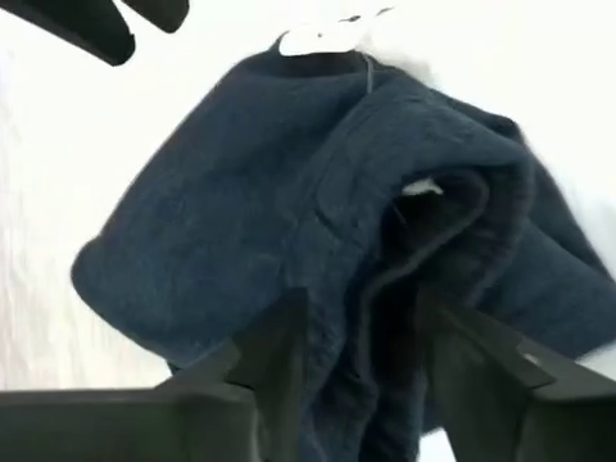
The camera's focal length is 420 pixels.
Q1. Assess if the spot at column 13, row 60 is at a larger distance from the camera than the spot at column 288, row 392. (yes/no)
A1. Yes.

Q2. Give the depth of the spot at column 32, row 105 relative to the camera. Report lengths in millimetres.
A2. About 291mm.

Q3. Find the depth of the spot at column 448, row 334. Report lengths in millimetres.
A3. About 82mm.

